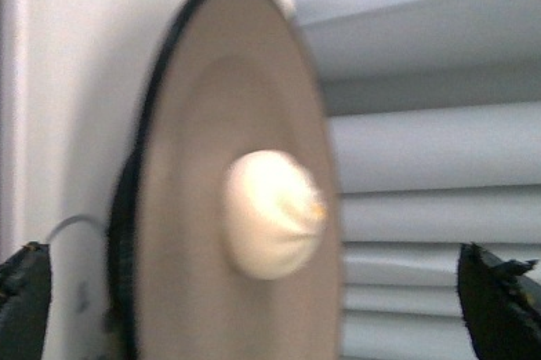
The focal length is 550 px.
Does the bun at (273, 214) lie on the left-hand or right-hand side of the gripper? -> Right
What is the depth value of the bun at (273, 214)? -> 9.2 inches
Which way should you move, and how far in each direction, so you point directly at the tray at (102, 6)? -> 1.9 inches to the left, then 0.2 inches up
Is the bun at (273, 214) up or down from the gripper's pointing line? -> Down
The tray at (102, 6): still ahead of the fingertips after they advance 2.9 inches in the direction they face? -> Yes
